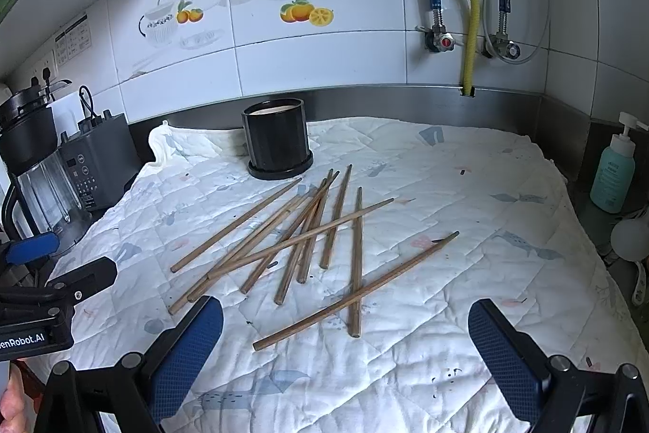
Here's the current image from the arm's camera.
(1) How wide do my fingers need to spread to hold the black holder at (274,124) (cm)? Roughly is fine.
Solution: The black holder at (274,124): about 10 cm.
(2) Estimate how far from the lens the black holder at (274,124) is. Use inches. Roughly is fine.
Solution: 17 in or so.
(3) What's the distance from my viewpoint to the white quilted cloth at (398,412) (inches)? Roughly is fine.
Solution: 7 in.
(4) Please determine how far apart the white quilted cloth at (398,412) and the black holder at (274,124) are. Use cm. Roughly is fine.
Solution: About 40 cm.
